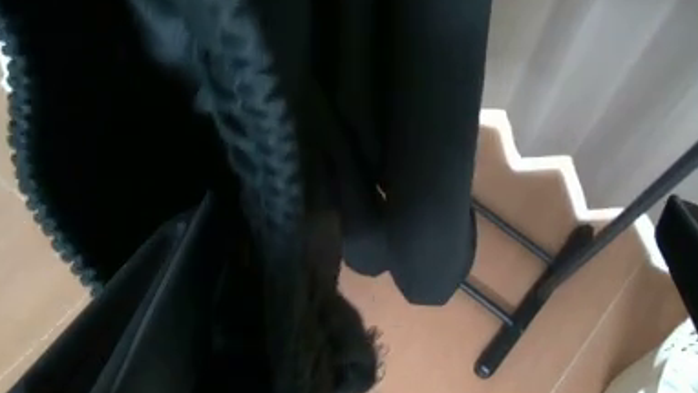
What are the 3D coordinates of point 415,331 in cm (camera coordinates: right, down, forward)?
(13.8, 27.6, 119.6)

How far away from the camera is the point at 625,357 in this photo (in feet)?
3.855

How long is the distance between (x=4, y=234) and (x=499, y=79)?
3.449 ft

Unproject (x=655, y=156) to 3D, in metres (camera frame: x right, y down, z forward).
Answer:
(0.579, -0.077, 1.088)

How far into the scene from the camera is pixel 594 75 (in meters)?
1.057

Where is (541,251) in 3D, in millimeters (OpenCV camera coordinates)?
(419, 118, 1257)

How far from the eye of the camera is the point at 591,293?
1235 millimetres

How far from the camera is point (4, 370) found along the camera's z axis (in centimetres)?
112.2

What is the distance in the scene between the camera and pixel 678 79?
3.077 ft

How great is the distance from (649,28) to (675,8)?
0.053 m

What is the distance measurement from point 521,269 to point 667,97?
45.8 centimetres

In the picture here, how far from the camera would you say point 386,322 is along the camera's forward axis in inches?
47.43

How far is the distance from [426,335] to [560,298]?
0.990 feet

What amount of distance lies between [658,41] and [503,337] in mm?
612

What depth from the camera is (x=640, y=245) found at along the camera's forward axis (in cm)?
128.5

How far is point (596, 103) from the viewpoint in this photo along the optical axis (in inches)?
44.59

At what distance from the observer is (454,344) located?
1.186 metres
